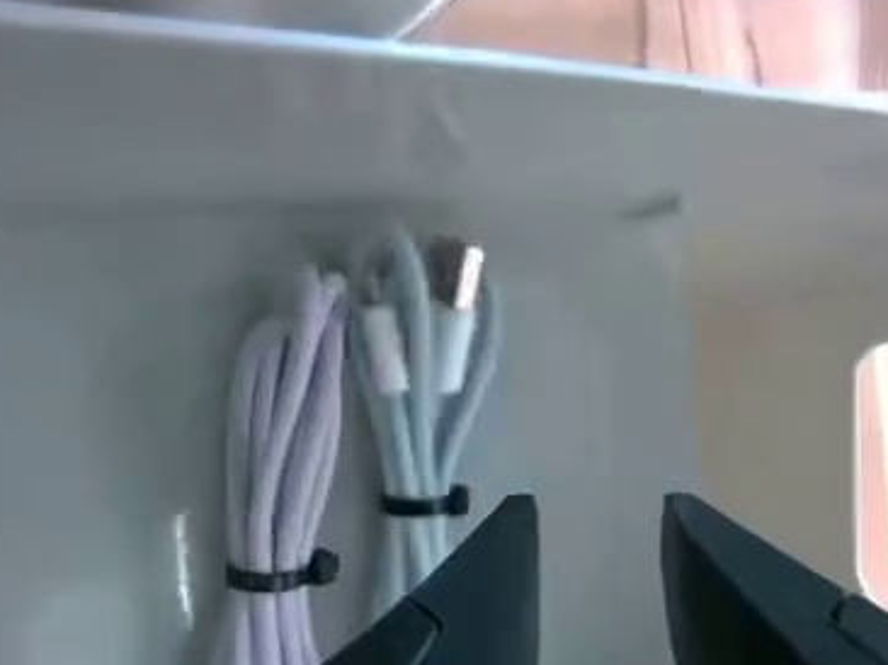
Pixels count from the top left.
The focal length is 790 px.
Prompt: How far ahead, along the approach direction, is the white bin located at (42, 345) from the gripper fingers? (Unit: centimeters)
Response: 3.2 centimeters

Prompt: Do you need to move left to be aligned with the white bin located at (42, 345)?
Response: yes

